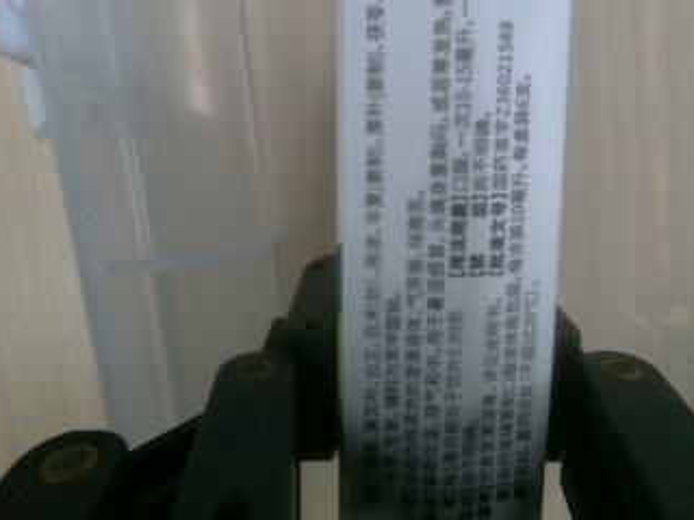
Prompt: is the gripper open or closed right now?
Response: closed around something

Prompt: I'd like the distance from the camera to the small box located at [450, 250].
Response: ~2.5 inches

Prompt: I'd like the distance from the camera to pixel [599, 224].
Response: ~6.7 inches

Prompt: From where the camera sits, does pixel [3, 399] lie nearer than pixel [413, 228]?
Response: No

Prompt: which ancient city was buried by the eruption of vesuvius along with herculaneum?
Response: pompeii

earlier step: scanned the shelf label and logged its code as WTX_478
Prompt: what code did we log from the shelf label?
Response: WTX_478

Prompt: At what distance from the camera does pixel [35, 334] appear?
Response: ~7.1 inches

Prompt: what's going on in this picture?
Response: a white box covered in printed chinese text sits between black gripper fingers, with a clear plastic container and a light wood-look surface behind it.

